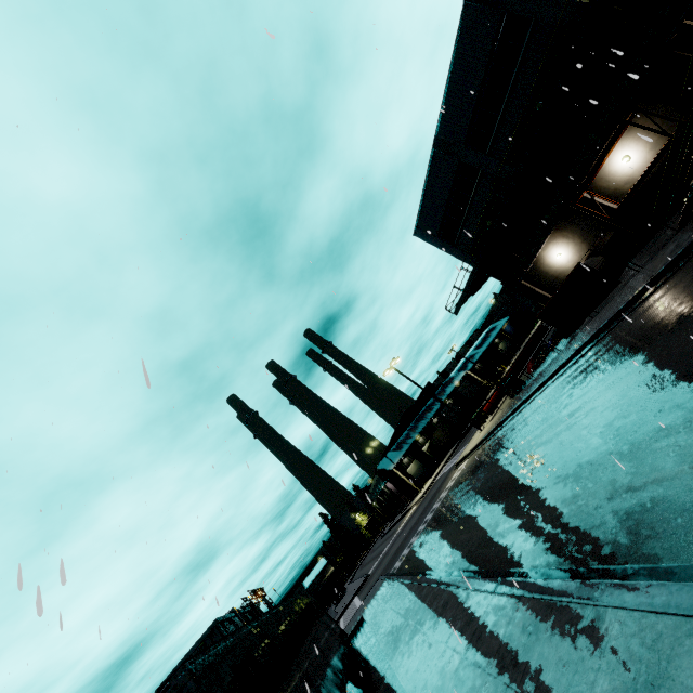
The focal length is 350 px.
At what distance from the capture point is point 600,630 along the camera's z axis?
13.0 ft

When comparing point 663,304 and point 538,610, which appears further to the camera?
point 663,304

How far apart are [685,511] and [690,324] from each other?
5.44m

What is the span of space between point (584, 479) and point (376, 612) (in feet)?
52.9

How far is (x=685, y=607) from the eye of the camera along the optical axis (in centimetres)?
319

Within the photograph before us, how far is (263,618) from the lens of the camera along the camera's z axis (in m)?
8.80

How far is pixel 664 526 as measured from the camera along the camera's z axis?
4.52 m

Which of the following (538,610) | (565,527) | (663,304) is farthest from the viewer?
(663,304)

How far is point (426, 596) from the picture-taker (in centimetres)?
1162

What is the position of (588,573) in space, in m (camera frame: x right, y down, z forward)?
(3.60, 3.38, 5.16)

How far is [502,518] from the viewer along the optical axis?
1068 centimetres

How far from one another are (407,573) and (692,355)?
1754 centimetres

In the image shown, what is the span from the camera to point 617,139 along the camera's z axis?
61.9 feet

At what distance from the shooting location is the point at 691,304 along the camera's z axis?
27.5 feet

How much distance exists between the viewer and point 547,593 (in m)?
5.32

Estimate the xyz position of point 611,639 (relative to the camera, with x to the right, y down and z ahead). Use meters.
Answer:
(2.86, 3.16, 3.74)

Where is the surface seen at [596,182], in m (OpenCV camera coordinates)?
(15.04, -9.88, 20.88)

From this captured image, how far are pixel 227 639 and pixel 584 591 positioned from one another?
608cm

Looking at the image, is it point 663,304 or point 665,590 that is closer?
point 665,590

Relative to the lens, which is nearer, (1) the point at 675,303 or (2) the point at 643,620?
(2) the point at 643,620

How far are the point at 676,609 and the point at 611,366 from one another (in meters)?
9.32

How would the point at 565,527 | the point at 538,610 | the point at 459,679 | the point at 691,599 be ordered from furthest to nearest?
the point at 565,527 → the point at 459,679 → the point at 538,610 → the point at 691,599

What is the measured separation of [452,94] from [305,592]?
1208 inches
